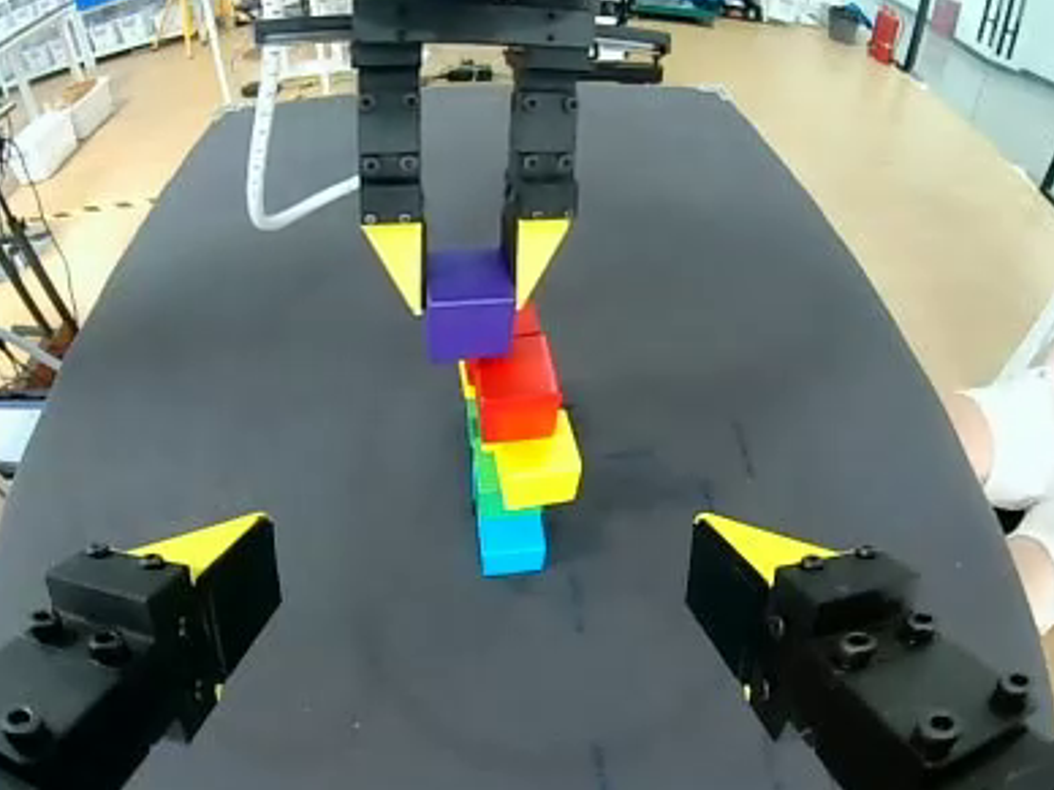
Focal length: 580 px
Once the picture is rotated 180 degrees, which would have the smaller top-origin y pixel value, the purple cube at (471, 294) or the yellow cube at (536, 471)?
the yellow cube
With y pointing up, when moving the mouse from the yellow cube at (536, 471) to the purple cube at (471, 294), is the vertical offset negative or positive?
positive
